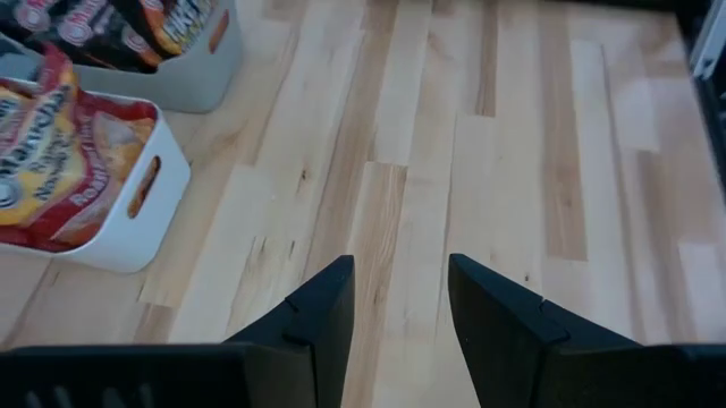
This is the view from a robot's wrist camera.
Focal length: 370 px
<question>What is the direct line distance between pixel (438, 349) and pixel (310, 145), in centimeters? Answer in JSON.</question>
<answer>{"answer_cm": 23.7}</answer>
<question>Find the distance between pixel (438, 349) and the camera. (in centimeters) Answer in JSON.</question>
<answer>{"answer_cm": 30.5}</answer>
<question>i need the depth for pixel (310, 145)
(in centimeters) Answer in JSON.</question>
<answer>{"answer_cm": 39.3}</answer>
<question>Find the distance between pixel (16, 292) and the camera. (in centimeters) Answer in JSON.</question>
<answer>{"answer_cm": 32.1}</answer>
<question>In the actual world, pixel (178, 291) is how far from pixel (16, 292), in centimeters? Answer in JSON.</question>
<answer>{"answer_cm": 14.2}</answer>
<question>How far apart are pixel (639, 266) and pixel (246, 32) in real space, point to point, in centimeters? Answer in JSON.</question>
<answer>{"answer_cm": 51.1}</answer>
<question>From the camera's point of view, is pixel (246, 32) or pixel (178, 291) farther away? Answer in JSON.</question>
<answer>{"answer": "pixel (246, 32)"}</answer>
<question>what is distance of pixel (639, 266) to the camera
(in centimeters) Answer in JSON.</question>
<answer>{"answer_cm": 33.6}</answer>
